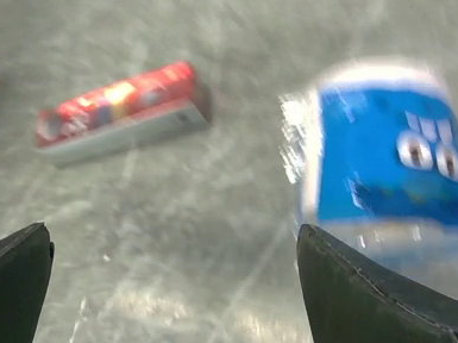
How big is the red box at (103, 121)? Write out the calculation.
True size ≈ 20.2 cm
Edges: (36, 143), (206, 89)
Size in the image = √((206 - 36)² + (143 - 89)²) = 178 px
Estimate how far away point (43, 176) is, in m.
0.558
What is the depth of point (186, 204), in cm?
45.9
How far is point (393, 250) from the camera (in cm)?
27.6
